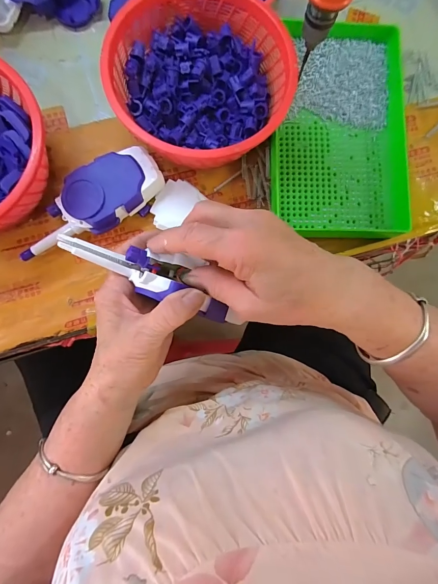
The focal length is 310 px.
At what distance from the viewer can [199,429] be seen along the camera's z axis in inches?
11.00

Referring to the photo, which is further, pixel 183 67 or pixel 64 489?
pixel 183 67

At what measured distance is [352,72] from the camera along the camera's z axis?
0.356 metres

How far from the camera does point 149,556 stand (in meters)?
0.170

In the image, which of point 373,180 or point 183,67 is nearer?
point 183,67

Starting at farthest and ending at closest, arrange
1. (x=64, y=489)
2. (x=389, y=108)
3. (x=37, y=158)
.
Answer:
(x=389, y=108), (x=37, y=158), (x=64, y=489)

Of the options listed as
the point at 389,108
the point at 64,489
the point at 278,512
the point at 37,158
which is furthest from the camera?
the point at 389,108

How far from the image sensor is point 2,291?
1.079 ft

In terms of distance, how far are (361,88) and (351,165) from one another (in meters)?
0.088

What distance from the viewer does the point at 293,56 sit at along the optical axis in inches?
11.56

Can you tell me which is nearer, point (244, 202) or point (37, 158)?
point (37, 158)

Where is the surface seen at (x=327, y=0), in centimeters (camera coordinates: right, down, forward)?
(7.5, -20.2, 21.2)

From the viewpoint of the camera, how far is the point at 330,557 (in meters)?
0.158

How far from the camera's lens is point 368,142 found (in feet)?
1.194

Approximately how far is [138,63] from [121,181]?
12.3 cm

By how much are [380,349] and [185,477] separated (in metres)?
0.165

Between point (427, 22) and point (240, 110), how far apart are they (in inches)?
11.49

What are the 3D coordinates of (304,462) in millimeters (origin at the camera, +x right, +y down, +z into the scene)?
(55, 108, 195)

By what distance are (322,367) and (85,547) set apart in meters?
0.364

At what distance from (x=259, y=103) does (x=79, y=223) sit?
0.227 meters

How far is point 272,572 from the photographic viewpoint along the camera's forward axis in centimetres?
15.8

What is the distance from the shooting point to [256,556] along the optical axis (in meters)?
0.164

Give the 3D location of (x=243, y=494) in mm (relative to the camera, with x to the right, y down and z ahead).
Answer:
(15, 126, 192)
